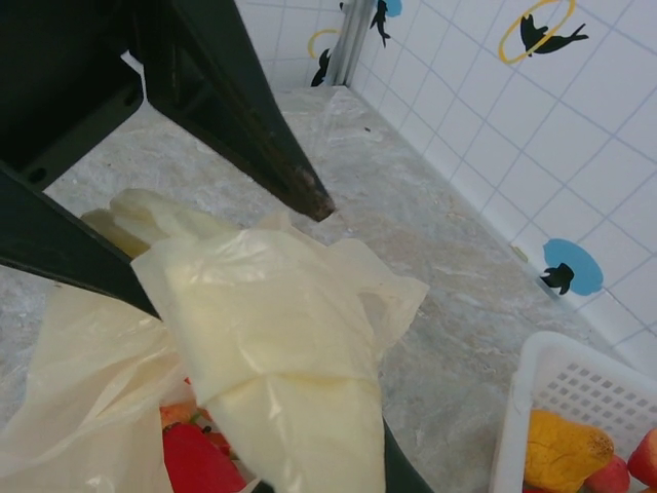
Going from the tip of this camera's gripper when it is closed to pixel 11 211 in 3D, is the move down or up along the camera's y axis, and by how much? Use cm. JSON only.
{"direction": "up", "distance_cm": 4.2}

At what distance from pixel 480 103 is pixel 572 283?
0.969ft

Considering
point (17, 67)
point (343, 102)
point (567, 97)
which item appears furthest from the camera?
point (343, 102)

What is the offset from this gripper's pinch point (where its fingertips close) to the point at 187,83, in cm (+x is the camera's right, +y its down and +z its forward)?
(-4.6, -8.4, 2.5)

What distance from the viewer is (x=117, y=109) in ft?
0.427

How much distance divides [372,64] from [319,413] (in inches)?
32.14

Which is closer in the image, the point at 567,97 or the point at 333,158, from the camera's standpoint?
the point at 567,97

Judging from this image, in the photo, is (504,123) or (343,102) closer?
(504,123)

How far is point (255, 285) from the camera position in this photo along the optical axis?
0.264ft

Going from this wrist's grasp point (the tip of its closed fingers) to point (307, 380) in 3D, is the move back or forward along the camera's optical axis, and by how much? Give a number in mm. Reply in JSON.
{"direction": "back", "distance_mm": 26}

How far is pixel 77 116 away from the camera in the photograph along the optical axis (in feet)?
0.389

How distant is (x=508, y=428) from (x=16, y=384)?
377mm

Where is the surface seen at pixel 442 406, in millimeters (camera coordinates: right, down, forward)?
(109, 157, 394)

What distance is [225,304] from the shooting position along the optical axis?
0.076 m

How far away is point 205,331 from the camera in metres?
0.072

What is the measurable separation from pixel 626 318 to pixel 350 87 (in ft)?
2.118

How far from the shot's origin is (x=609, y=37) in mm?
452

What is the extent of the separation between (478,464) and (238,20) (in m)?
0.399

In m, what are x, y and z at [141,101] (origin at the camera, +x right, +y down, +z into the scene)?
(-0.066, -0.051, 0.138)

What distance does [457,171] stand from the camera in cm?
67.4

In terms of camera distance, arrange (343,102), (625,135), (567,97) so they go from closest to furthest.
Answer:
(625,135) → (567,97) → (343,102)

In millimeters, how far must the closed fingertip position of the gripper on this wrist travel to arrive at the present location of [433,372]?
351

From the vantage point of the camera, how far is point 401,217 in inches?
22.52

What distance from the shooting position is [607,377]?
0.343 metres

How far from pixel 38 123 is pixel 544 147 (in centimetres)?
57.7

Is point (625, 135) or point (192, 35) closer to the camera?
point (192, 35)

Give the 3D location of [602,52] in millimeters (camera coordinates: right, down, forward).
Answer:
(313, -225, 461)
